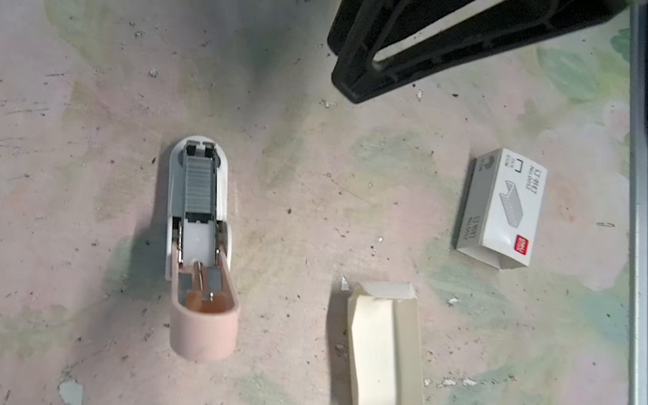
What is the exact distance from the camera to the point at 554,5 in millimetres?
132

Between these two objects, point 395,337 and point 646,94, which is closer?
point 395,337

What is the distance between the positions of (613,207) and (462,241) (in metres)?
0.116

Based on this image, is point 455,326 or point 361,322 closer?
point 361,322

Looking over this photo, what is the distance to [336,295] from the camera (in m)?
0.207

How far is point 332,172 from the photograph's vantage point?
0.742 feet

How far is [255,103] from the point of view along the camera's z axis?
221mm

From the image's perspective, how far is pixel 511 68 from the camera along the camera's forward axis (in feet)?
0.958

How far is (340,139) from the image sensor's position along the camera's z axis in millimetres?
234

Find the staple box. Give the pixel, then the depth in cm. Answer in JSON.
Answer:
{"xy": [503, 208], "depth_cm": 24.0}

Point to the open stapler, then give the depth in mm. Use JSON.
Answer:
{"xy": [199, 252], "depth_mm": 173}

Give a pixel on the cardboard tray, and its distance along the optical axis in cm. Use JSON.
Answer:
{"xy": [383, 356], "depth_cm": 20.6}

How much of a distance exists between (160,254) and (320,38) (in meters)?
0.140

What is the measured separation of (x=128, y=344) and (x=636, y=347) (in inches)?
11.52

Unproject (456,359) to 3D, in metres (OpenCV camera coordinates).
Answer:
(0.070, 0.079, 0.222)

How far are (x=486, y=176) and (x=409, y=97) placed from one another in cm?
5.9

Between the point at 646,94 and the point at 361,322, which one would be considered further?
the point at 646,94

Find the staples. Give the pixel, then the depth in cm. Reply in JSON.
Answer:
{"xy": [198, 187], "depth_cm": 18.2}

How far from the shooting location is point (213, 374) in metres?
0.173

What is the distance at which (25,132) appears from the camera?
0.174m

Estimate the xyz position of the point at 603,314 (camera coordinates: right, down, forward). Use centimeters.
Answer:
(16.2, 6.5, 26.8)
